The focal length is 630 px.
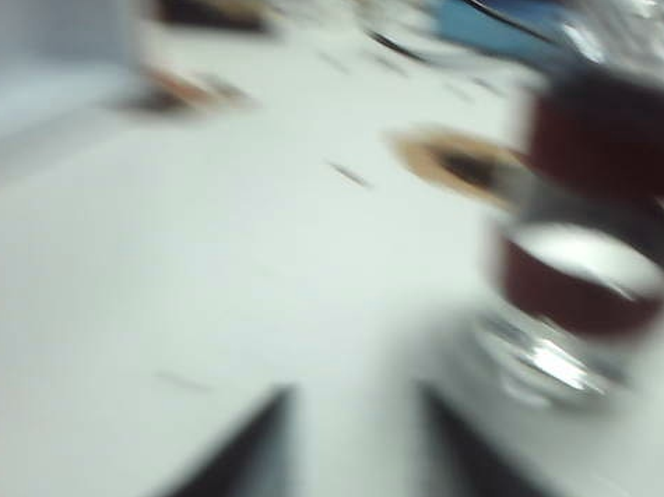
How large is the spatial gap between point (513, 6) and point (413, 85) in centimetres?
28.1

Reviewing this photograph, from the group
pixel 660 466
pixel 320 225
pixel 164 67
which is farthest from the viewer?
pixel 164 67

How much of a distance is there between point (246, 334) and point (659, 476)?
0.151 m

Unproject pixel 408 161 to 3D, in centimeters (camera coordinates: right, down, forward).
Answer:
(4.5, -5.1, 36.6)

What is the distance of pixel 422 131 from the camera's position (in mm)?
403

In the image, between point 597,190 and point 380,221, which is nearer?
point 597,190

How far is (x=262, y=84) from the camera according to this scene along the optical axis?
43.7 centimetres

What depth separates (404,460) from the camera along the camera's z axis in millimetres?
206

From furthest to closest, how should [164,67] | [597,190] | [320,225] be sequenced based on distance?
1. [164,67]
2. [320,225]
3. [597,190]

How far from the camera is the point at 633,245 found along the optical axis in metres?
0.172

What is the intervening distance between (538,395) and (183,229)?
6.67 inches

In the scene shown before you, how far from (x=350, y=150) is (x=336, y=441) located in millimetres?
202

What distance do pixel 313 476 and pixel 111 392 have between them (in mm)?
76

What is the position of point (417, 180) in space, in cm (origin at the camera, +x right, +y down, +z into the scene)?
(4.7, -3.7, 34.8)

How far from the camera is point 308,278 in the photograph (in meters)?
0.273

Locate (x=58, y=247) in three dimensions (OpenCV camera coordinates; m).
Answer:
(-0.118, 0.000, 0.278)

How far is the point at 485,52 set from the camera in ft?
1.868

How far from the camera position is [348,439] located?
21.0 centimetres

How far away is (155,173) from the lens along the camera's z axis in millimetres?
331

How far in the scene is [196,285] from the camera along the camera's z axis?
0.264 m

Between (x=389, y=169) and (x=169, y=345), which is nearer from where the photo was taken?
(x=169, y=345)

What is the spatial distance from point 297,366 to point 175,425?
0.154 feet

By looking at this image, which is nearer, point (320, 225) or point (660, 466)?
point (660, 466)
